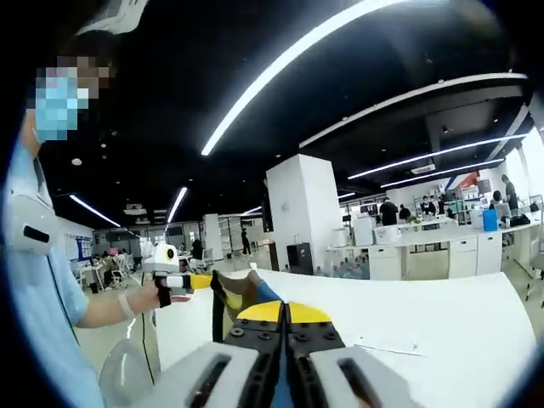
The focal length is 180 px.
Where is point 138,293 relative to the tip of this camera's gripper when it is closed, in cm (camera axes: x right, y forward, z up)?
(-33.9, 15.7, -11.6)

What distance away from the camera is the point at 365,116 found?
2.237 m

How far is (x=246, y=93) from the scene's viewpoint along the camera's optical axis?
1.441 meters

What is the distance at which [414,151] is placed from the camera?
3.318 metres

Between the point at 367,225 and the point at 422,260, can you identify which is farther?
the point at 422,260

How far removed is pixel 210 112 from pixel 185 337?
2382mm

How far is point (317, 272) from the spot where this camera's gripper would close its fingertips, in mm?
2825

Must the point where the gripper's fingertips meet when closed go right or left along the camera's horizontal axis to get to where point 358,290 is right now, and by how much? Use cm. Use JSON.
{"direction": "right", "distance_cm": 42.5}

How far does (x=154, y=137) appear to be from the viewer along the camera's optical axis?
6.601ft

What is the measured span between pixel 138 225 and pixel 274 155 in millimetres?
5233

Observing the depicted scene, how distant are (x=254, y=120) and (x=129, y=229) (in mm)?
5685

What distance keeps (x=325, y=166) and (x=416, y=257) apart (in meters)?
3.035

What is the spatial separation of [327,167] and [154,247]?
3563mm

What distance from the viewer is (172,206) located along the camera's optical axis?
5040mm

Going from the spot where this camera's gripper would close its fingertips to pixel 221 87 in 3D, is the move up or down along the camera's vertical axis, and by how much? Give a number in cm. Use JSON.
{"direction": "up", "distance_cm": 153.7}

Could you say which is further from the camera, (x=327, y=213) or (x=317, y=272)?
(x=327, y=213)

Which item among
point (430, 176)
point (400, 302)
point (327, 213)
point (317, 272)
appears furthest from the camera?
point (430, 176)

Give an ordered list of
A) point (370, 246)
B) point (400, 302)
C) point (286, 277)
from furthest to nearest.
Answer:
point (370, 246) > point (286, 277) > point (400, 302)

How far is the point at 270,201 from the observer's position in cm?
362.7

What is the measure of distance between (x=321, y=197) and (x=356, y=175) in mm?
2219

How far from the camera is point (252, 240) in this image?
193.61 inches

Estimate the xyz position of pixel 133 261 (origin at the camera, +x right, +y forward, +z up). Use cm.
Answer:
(-497.3, 438.9, -144.0)

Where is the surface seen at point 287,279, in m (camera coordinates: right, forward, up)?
(0.049, 1.389, -0.489)

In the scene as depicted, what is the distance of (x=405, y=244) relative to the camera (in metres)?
1.823

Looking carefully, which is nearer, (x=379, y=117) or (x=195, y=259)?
(x=379, y=117)

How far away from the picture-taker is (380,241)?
2.132 metres

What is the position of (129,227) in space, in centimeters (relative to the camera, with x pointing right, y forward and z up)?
(-529.8, 458.1, -30.5)
